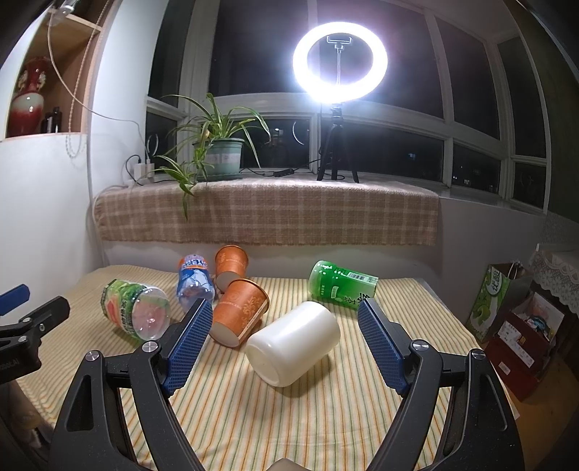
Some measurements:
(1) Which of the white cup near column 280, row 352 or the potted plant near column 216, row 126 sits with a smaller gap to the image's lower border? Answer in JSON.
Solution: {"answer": "the white cup"}
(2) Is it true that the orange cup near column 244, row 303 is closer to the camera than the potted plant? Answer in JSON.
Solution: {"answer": "yes"}
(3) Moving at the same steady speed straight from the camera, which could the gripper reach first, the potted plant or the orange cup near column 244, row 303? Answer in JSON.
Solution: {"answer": "the orange cup"}
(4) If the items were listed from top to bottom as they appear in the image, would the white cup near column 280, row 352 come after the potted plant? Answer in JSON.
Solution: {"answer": "yes"}
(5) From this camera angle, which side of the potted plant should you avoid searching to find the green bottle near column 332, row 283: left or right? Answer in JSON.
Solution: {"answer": "left"}
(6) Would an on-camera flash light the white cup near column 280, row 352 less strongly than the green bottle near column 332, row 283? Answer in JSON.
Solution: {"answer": "no"}
